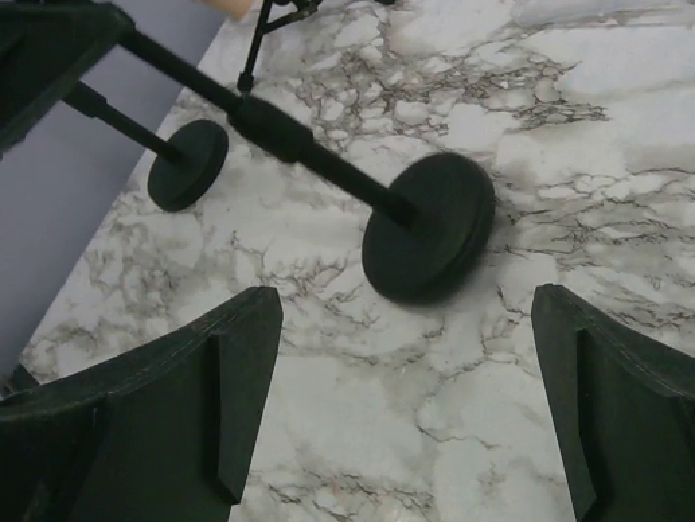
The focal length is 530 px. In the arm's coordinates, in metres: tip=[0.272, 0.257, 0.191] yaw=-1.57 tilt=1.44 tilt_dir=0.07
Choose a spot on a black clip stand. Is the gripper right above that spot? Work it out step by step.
Black clip stand: at (433, 217)
Going straight down, the gripper lands at: (574, 417)
Error right in the picture: about -0.064 m
Error up in the picture: about 0.127 m
Picture right, in the arm's axes = (cos(yaw), sin(yaw)) = (cos(-1.57), sin(-1.57)) = (0.001, -1.000)
Picture up, in the arm's axes = (-sin(yaw), cos(yaw)) = (1.000, 0.001)
Move = error right * picture right + error up * picture up = -0.064 * (0.001, -1.000) + 0.127 * (1.000, 0.001) = (0.127, 0.064) m
Goal = tip + move = (0.272, 0.257) + (0.127, 0.064) = (0.399, 0.321) m
Length of the move = sqrt(0.127^2 + 0.064^2) = 0.142 m
Lined up (within 0.02 m)? 0.142 >= 0.02, so no
